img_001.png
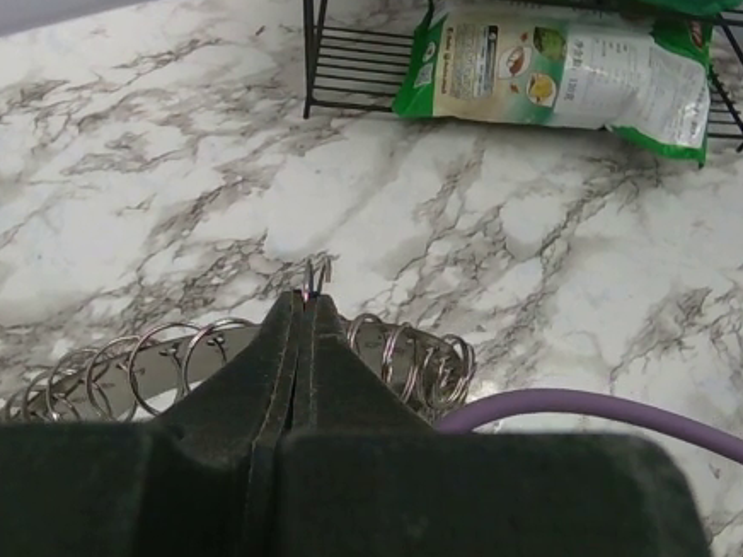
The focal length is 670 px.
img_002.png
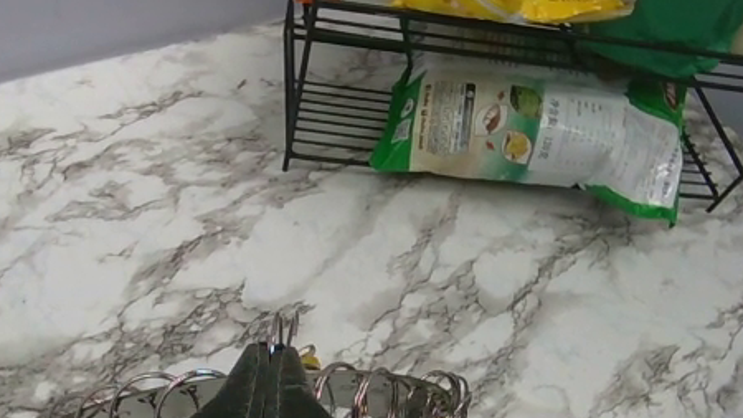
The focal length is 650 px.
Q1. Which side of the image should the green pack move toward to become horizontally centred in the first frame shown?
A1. left

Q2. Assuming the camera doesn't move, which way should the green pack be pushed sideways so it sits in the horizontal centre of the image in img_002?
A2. left

